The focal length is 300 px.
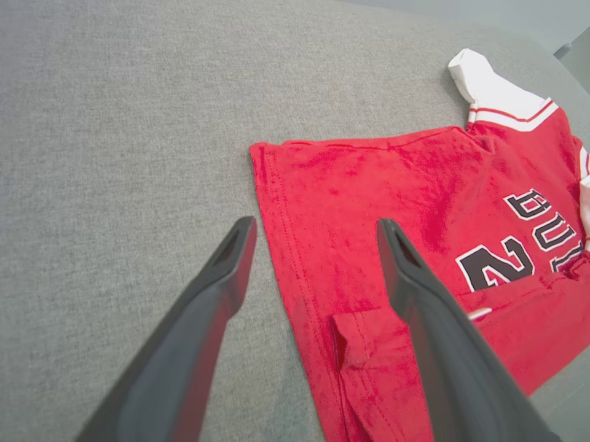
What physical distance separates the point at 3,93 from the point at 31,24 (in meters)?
0.07

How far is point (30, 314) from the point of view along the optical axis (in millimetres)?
145

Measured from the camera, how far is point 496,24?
79.7cm

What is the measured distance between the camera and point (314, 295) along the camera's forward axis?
18.6 cm

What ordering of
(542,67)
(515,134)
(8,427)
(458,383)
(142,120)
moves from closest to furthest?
1. (458,383)
2. (8,427)
3. (142,120)
4. (515,134)
5. (542,67)

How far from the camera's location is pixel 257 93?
0.781ft

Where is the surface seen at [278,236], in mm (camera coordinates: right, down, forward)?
(-10, 10, 193)

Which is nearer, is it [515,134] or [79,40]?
[79,40]

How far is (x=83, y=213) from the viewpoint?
168mm

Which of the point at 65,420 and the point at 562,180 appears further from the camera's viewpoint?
the point at 562,180

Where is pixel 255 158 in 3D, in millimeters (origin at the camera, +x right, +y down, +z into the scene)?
(-27, -44, 208)

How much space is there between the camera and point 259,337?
17.1cm

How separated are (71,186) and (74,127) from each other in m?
0.04

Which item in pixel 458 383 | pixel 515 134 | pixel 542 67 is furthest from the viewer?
pixel 542 67

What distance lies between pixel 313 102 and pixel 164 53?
0.408 feet

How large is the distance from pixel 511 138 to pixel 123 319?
1.207 feet

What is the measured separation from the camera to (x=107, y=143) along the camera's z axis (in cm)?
18.8

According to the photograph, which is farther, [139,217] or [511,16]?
[511,16]

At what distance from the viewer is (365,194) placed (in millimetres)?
223

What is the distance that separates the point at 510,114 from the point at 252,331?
0.34 m

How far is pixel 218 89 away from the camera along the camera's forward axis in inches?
9.03

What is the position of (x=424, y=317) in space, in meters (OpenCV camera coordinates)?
(0.031, 0.023, 0.071)

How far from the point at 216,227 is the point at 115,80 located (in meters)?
0.13
